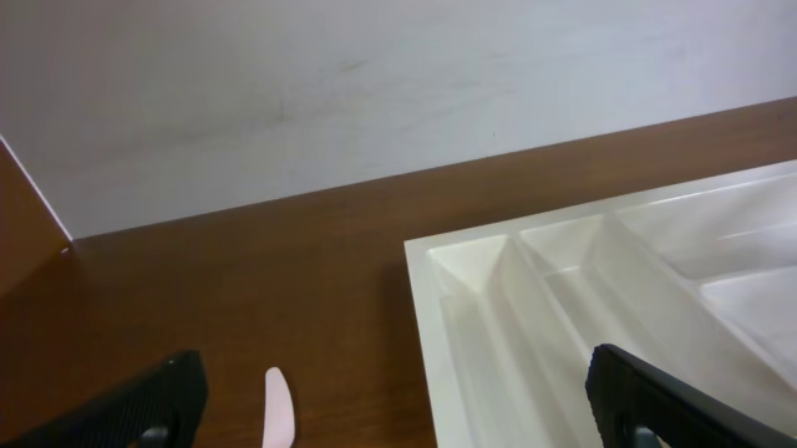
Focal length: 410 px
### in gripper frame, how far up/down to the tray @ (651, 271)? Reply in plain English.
The up/down move of the end effector in its own frame that lines it up with the tray @ (651, 271) is 3.2 inches down.

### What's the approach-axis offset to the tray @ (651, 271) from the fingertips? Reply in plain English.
Moving straight along its axis, the tool tip reaches the level of the tray @ (651, 271) after 6.7 inches.

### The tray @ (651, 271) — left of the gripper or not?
no

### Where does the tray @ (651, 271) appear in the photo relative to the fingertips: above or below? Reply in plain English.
The tray @ (651, 271) appears above the fingertips in the photo.

